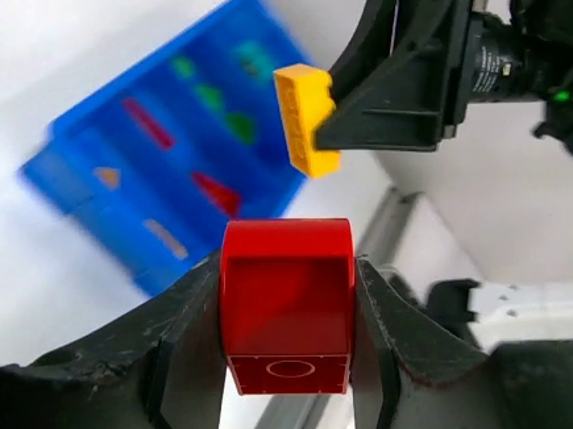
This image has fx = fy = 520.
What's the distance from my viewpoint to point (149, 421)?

7.1cm

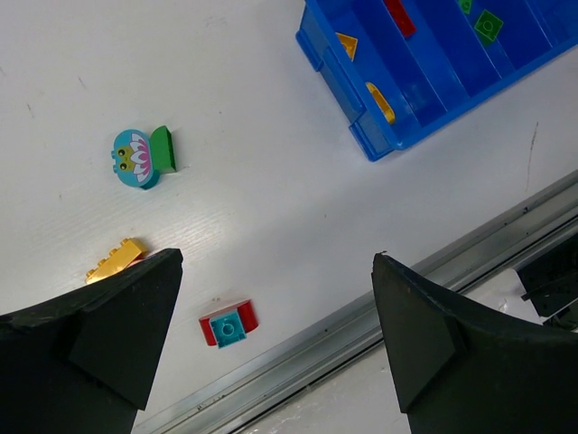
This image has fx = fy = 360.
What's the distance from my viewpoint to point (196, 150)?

42.3cm

